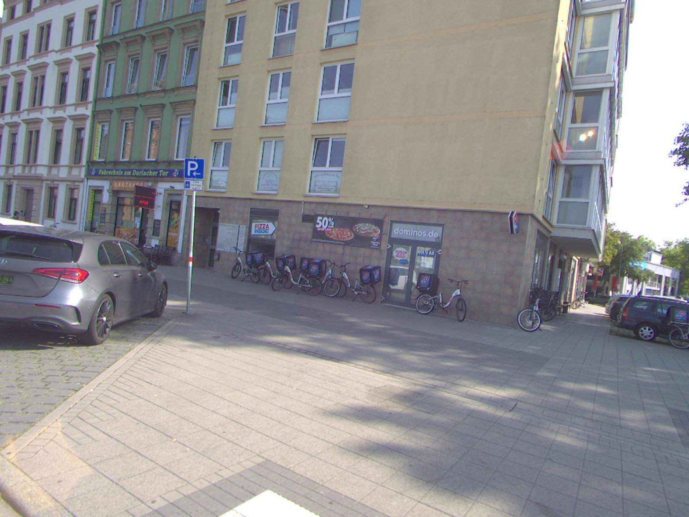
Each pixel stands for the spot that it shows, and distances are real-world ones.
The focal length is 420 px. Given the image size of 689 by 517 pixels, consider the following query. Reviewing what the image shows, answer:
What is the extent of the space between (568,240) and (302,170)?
10965 mm

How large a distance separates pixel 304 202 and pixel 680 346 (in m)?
13.6

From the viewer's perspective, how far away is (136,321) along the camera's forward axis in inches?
307

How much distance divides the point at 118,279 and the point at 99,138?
23.1m

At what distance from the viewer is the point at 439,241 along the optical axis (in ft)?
44.6

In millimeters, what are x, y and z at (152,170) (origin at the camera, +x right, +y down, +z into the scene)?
(-9586, -4233, 21981)

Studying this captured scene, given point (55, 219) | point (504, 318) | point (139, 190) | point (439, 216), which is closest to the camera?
point (504, 318)

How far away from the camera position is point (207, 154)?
1974 cm

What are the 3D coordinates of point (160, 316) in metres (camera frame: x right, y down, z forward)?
(-3.59, 1.10, 8.54)

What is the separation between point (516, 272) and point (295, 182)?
895 centimetres

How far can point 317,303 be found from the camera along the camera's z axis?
13.0m

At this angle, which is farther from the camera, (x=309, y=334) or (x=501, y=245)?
(x=501, y=245)

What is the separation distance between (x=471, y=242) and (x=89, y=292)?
34.2ft

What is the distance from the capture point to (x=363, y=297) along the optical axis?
14.2 metres

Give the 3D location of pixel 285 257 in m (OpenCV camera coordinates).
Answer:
(-1.99, -0.03, 14.70)

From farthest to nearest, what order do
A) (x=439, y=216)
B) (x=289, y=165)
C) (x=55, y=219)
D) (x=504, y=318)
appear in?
(x=55, y=219) → (x=289, y=165) → (x=439, y=216) → (x=504, y=318)

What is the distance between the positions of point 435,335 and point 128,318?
20.6 feet

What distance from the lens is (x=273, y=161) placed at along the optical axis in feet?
58.5

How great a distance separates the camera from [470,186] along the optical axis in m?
13.0

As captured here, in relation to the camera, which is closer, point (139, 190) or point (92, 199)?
point (139, 190)

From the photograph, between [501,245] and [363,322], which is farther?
[501,245]

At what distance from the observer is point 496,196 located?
41.2ft

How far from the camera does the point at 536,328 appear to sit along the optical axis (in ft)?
38.7
